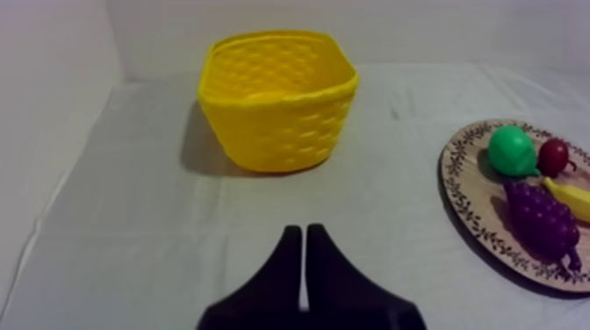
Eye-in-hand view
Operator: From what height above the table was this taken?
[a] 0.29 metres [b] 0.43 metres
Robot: [a]
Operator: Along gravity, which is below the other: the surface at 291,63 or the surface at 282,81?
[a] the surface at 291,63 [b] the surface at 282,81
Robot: [b]
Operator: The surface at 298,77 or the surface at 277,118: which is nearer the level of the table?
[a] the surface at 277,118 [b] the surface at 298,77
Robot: [b]
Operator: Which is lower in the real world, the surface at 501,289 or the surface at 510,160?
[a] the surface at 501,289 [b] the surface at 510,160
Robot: [a]
